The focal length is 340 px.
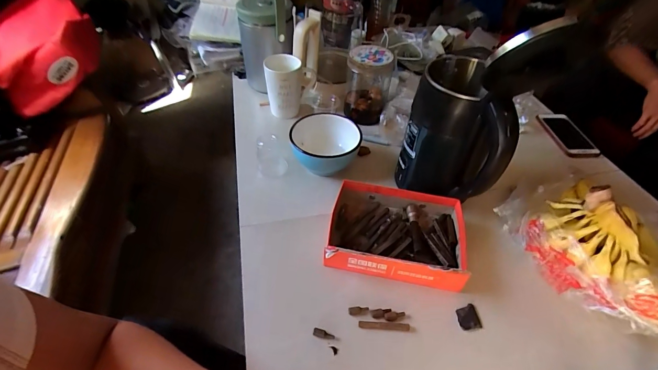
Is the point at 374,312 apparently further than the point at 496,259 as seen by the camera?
No

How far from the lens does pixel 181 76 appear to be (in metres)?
1.696

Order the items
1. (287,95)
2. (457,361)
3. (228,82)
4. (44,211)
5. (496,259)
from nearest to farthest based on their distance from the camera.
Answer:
(457,361)
(496,259)
(287,95)
(44,211)
(228,82)

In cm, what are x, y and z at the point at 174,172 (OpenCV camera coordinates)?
(-58.3, -4.8, 126.7)

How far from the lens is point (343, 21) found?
3.392ft

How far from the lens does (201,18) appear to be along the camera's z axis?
103.3 cm

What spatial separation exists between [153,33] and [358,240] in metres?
1.615

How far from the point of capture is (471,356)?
1.464 ft

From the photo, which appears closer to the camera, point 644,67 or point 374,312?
point 374,312

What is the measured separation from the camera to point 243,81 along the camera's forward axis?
2.967 ft

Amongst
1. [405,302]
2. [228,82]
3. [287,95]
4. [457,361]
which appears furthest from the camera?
[228,82]

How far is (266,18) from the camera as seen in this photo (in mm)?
744

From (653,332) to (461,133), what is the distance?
1.101ft

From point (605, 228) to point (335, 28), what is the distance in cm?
86.5

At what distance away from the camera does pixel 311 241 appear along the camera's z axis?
0.576 metres

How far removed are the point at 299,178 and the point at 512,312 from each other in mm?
417

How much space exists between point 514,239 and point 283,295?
387 mm

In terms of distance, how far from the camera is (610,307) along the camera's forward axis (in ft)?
1.409

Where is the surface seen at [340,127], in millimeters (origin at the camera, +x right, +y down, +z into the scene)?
(23, -118, 691)

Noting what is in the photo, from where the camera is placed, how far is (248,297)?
521mm

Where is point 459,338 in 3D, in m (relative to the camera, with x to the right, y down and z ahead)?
(0.178, 0.209, 0.459)

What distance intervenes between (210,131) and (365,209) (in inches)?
42.43

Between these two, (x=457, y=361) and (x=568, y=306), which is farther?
(x=568, y=306)
